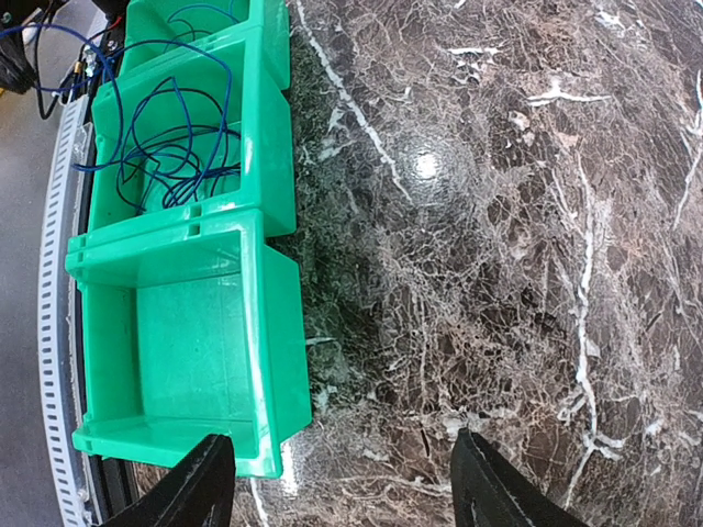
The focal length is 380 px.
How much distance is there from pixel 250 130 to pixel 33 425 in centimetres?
37.1

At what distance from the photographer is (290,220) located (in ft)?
0.762

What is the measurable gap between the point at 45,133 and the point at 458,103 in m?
0.475

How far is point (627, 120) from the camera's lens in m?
0.205

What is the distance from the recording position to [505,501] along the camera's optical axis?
0.061 m

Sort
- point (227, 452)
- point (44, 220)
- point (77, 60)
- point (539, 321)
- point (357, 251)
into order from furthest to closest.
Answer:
point (77, 60)
point (44, 220)
point (357, 251)
point (539, 321)
point (227, 452)

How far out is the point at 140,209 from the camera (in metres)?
0.279

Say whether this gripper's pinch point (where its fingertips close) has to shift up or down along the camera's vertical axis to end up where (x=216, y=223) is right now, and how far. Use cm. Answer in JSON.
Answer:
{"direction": "up", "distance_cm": 7.1}

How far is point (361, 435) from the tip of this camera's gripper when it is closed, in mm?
127

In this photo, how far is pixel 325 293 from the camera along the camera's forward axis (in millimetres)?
233

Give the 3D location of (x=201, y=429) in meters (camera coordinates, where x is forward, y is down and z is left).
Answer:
(0.209, 0.103, 0.087)

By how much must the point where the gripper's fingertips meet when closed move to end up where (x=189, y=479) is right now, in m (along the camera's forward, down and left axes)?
(-0.025, -0.005, 0.034)

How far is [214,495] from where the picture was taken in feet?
0.265

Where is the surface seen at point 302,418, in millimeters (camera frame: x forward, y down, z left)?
(201, 88, 22)

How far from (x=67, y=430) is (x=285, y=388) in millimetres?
254

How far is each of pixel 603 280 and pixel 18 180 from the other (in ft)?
2.011

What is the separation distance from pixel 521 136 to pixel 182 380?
28.7cm

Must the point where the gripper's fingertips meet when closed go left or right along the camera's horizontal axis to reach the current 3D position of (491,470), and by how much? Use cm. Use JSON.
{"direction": "right", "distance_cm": 3.3}

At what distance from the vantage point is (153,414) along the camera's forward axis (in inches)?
9.53

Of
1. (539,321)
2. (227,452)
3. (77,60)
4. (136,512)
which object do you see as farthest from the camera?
(77,60)

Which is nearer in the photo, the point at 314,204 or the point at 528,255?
the point at 528,255

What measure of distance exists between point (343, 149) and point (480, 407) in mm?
187

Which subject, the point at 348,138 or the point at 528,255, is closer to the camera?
the point at 528,255

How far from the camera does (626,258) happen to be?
0.191 m

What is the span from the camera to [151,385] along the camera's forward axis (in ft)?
0.812

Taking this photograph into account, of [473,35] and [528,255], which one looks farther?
[473,35]

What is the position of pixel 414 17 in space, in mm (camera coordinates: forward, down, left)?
(262, -205, -61)
